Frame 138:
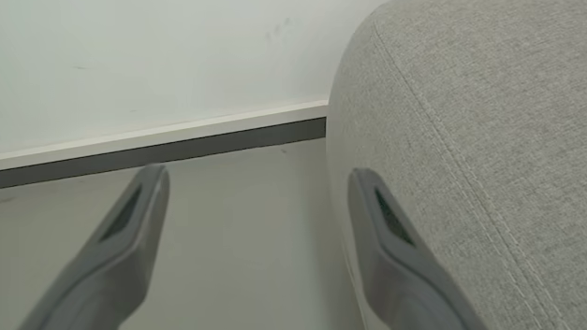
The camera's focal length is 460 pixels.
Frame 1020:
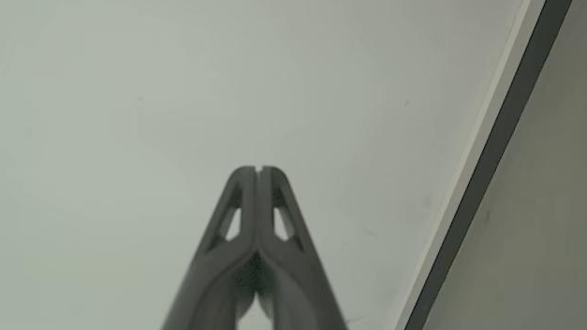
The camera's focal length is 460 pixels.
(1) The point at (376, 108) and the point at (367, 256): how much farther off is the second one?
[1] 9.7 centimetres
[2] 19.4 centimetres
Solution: 2
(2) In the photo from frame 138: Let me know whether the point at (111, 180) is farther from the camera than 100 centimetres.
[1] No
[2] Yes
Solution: 1
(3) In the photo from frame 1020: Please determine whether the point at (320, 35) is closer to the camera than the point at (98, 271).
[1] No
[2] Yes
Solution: 2
